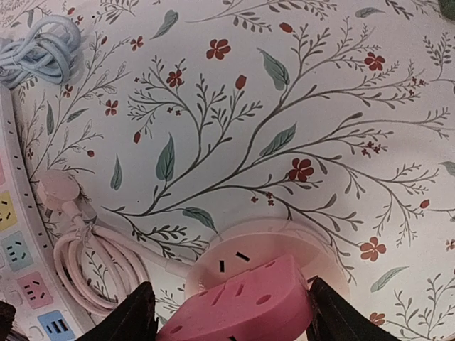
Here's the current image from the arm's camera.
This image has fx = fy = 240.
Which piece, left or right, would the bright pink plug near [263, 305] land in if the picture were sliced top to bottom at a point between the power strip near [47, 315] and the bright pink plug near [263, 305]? right
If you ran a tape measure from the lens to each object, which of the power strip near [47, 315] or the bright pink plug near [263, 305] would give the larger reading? the power strip
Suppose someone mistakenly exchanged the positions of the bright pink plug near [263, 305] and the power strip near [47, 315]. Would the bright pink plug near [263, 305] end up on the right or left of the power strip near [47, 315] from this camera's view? left
